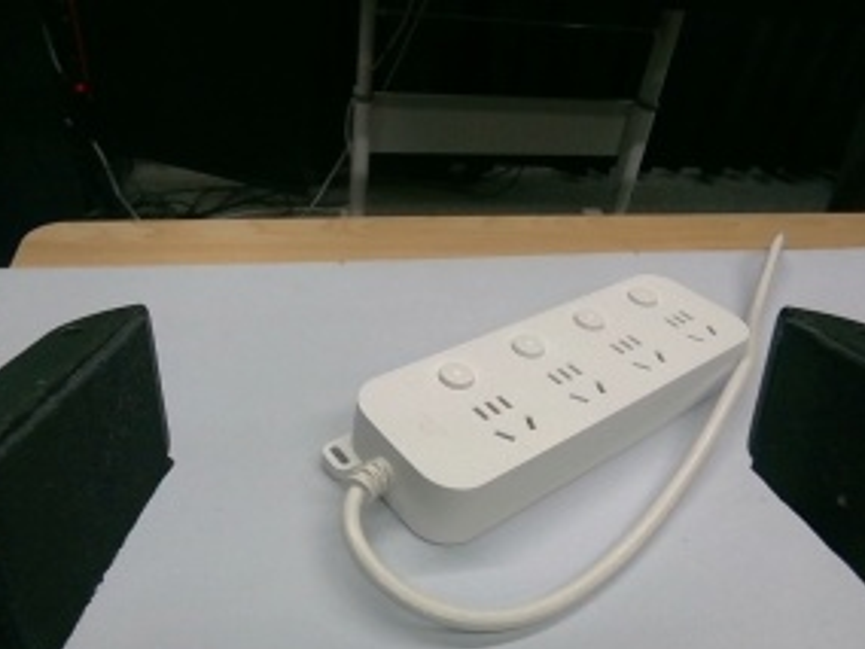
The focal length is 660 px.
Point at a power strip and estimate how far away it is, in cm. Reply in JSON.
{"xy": [504, 415], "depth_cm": 26.3}
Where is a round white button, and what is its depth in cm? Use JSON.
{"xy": [452, 373], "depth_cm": 28.0}
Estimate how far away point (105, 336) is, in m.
0.084
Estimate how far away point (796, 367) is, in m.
0.087
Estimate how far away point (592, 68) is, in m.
1.900
